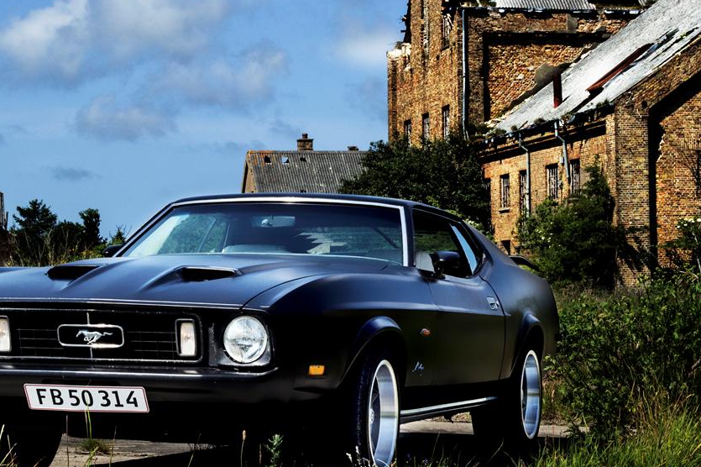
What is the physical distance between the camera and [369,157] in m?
44.6

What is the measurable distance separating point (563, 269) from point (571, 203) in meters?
1.71

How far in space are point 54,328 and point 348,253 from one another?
72.0 inches

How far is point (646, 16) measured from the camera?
137ft

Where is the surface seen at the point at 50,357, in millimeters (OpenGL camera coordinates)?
(-1391, -574, -6282)

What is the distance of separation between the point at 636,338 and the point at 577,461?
232cm

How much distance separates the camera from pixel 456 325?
7.55 metres

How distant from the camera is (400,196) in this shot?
131 ft

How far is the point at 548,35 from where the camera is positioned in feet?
145

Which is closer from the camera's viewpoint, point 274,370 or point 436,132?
point 274,370

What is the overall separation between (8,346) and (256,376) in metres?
1.28

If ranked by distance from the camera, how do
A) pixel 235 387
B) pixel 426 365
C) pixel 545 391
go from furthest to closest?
pixel 545 391 > pixel 426 365 > pixel 235 387

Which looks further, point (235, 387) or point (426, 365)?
point (426, 365)

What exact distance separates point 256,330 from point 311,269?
2.26 feet

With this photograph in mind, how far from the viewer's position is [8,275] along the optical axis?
682 cm

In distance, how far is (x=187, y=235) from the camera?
765 cm

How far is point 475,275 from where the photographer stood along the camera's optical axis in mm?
8290

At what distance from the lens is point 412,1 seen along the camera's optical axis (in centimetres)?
5039

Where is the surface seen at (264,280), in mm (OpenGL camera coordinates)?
(-400, -219, -6258)

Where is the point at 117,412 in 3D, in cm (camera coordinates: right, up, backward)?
(-106, -81, -614)

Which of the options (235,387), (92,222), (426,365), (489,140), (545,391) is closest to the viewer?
(235,387)

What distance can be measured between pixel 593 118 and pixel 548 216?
2.57m

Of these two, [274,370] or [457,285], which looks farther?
[457,285]
